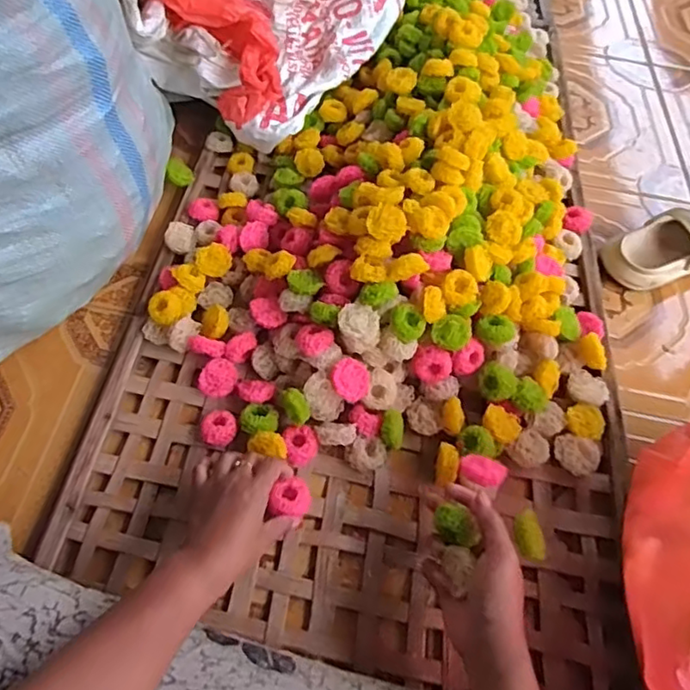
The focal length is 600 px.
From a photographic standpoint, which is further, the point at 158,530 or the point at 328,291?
the point at 328,291

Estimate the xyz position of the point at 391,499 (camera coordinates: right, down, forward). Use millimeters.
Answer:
(43, 160, 690)

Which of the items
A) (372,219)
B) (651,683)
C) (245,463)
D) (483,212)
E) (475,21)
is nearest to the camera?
(651,683)

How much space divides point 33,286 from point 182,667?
0.393 m

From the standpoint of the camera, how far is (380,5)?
97.0 centimetres

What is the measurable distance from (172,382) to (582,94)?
0.954 meters

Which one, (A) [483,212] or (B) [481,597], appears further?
(A) [483,212]

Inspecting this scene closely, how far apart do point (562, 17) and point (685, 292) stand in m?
0.738

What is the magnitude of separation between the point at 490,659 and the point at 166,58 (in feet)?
2.850

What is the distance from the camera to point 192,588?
20.02 inches

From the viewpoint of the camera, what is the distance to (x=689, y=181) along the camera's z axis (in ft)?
3.437

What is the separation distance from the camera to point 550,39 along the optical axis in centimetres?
120.2

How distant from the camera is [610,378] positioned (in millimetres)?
787

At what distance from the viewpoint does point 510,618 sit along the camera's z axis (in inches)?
20.92

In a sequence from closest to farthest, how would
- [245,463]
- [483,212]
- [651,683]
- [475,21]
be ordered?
1. [651,683]
2. [245,463]
3. [483,212]
4. [475,21]

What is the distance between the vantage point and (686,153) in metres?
1.088

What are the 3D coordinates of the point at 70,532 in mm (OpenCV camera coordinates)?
(-283, 185, 611)

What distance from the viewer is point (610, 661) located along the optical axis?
0.639 meters

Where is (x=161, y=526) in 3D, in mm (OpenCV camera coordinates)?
(-197, 183, 636)

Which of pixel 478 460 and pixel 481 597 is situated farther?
pixel 478 460

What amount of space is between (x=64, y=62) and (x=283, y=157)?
0.427 meters

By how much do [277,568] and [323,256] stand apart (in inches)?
13.56

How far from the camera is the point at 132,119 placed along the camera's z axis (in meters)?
0.609
